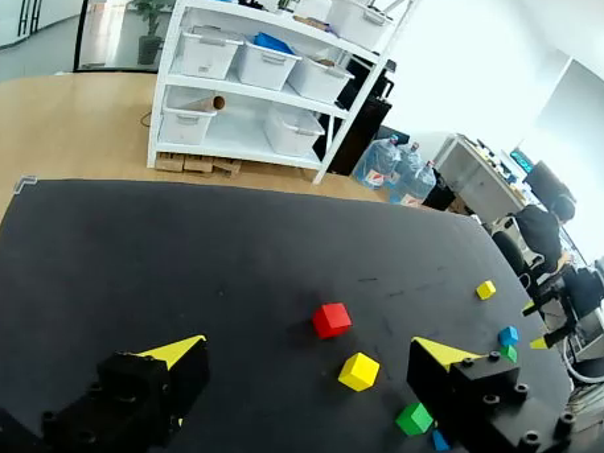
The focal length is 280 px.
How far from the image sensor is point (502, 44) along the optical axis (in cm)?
168.5

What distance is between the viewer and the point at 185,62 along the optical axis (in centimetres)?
105.8

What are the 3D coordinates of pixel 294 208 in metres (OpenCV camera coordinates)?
(-0.013, -0.030, 0.451)

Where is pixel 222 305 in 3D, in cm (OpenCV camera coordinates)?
(-8.6, 8.5, 28.5)

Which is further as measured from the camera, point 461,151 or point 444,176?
point 444,176

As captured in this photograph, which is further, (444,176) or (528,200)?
(444,176)

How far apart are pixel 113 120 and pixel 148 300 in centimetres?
185.5

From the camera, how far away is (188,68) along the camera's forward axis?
1.09 metres

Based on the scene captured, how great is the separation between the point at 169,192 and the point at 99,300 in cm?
18.9

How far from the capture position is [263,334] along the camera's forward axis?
0.919 feet

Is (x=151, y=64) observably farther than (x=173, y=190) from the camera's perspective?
Yes

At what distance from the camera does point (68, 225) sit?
25.0cm

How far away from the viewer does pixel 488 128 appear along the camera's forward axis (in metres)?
2.37

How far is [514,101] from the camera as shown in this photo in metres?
2.12

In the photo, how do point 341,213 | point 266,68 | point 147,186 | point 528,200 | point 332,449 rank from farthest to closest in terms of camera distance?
point 528,200
point 266,68
point 341,213
point 147,186
point 332,449

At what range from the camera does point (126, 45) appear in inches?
74.08

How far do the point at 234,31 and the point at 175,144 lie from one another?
0.75 m

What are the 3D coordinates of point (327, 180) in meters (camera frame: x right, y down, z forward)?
(0.175, -0.325, 1.934)

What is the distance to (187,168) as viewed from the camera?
1430mm

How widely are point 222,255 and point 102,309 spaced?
160 mm

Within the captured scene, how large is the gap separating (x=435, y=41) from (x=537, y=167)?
1.45m

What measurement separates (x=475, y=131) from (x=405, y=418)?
9.784ft

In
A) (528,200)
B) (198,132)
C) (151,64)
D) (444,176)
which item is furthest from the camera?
(444,176)
